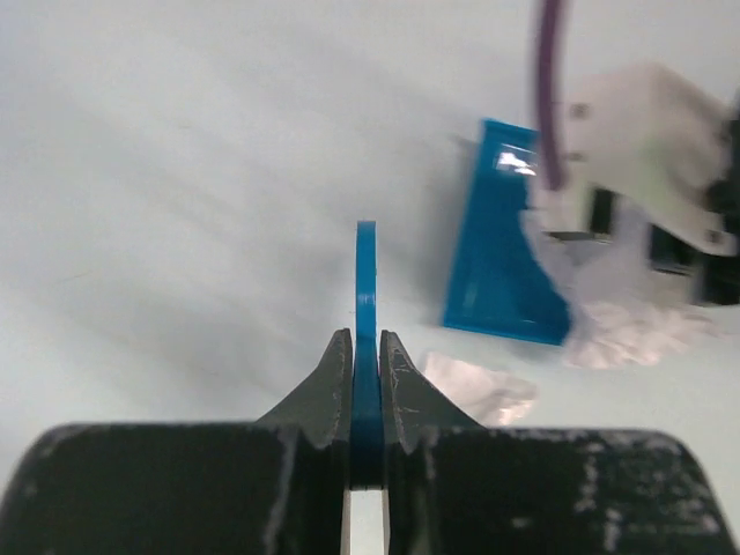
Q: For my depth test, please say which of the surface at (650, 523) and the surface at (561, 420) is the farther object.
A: the surface at (561, 420)
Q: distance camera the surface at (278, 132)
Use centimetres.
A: 30.1 cm
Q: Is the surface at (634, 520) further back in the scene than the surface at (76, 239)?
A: nope
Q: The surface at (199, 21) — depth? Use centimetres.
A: 30.1 cm
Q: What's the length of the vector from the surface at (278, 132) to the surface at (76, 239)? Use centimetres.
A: 16.1 cm
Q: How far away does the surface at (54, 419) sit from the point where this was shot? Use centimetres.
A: 31.6 cm
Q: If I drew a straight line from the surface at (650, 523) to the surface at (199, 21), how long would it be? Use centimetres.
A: 35.9 cm
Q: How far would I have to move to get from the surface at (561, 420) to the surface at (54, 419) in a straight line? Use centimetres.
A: 35.5 cm
